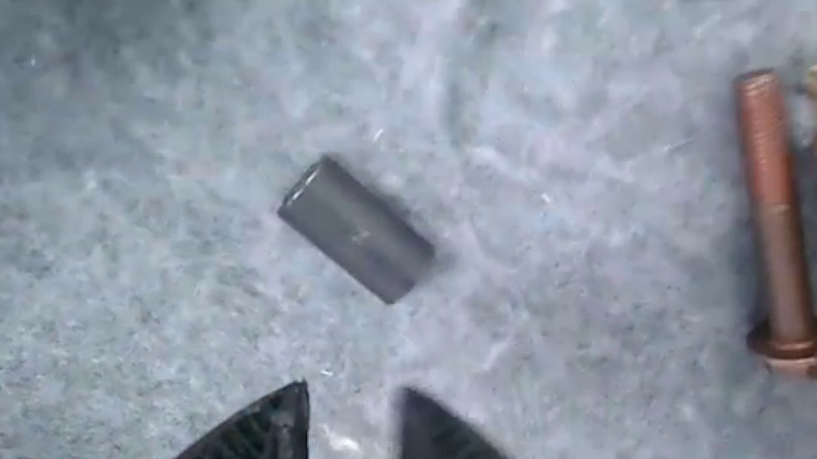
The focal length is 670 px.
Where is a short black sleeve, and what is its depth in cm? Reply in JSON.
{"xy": [358, 228], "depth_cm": 16.8}
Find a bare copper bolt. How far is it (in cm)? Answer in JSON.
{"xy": [774, 222], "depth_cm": 16.0}
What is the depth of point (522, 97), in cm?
16.1
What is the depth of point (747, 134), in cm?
15.6
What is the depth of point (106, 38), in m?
0.156
